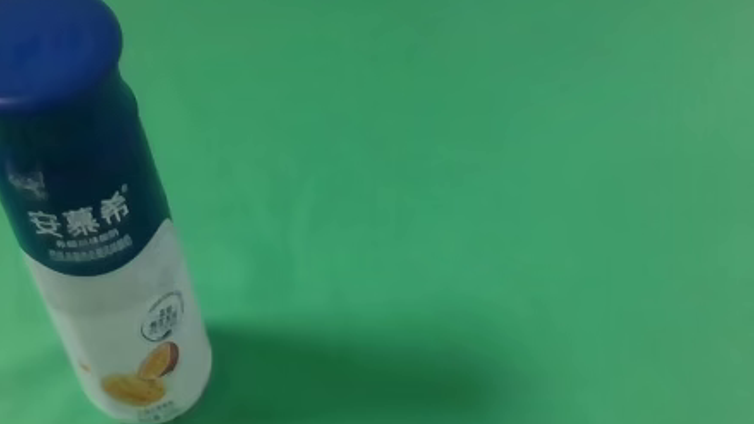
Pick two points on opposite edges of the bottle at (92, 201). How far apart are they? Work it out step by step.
Real size ~ 4.5 cm
Edges: (17, 237), (155, 172)
Size in pixels = sqrt((155 - 17)**2 + (237 - 172)**2) = 153 px
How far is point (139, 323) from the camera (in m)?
0.354
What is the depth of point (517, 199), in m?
0.476
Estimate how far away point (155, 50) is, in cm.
55.6
